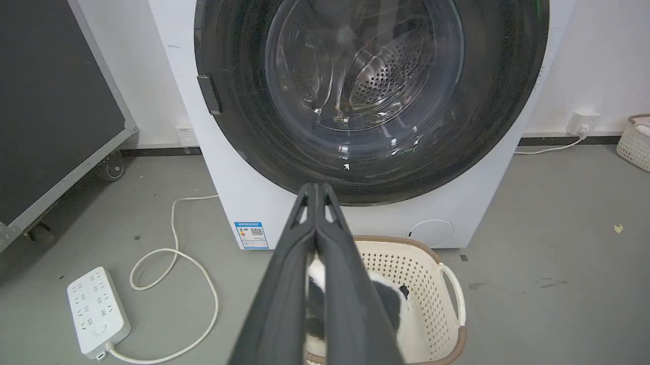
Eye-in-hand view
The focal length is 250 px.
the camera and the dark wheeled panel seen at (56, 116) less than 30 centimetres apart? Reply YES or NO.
NO
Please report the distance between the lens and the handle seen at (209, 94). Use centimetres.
Approximately 36.7 centimetres.
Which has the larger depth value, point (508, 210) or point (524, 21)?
Point (508, 210) sits farther back.
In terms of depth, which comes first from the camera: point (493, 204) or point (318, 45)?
Point (318, 45), I think.
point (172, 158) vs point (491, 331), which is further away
I think point (172, 158).
